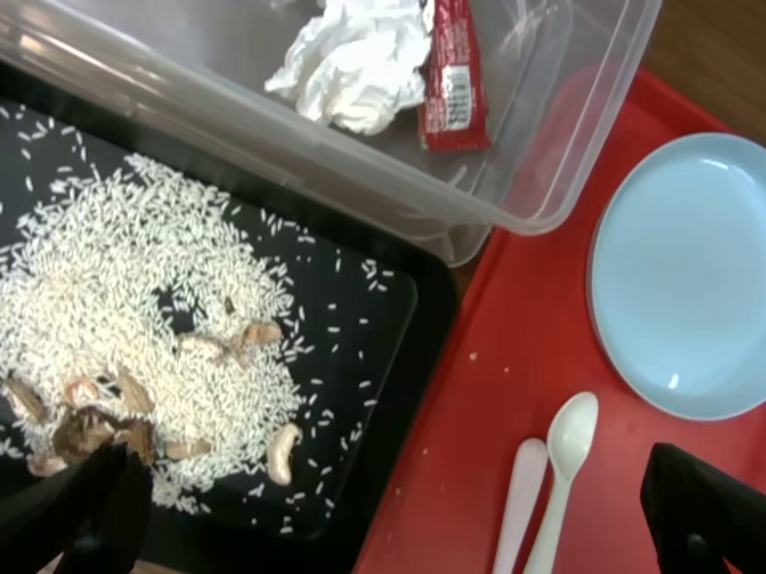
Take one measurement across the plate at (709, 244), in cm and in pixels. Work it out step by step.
Actual size ~ 18.8 cm
Edges: (707, 134), (707, 420)
Size in the image = 420 - 134 = 286 px
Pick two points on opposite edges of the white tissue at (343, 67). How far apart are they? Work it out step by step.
Actual size ~ 6.8 cm
Edges: (281, 67), (418, 67)
Size in the image = 418 - 281 = 137 px
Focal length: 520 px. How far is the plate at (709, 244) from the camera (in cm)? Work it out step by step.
Depth = focal length * actual size / size in the image = 520 * 18.8 / 286 = 34.2 cm
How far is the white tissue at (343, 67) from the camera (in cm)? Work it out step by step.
Depth = focal length * actual size / size in the image = 520 * 6.8 / 137 = 25.8 cm
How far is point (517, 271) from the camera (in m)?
0.32
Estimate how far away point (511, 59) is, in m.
0.31
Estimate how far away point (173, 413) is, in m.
0.27
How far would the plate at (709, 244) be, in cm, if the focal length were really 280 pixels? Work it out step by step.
Depth = focal length * actual size / size in the image = 280 * 18.8 / 286 = 18.4 cm
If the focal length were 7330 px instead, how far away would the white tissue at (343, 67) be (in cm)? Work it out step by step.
Depth = focal length * actual size / size in the image = 7330 * 6.8 / 137 = 363.8 cm
